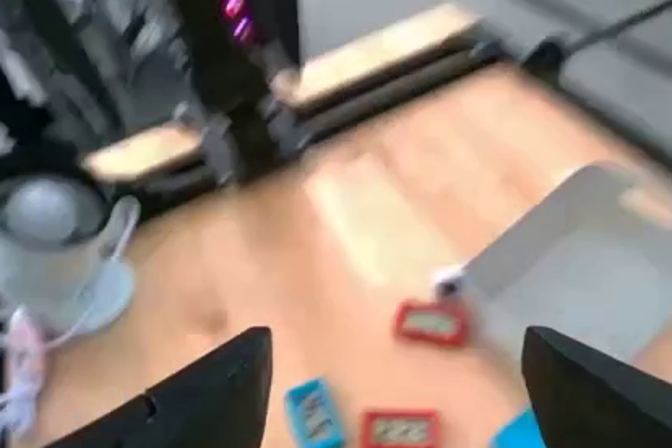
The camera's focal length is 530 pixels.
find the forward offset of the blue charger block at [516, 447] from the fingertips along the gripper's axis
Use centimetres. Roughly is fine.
23 cm
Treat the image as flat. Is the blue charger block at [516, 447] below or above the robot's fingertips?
below
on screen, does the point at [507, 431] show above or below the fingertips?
below
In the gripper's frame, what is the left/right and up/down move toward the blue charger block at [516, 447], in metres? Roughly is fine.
0.11 m right, 0.22 m down
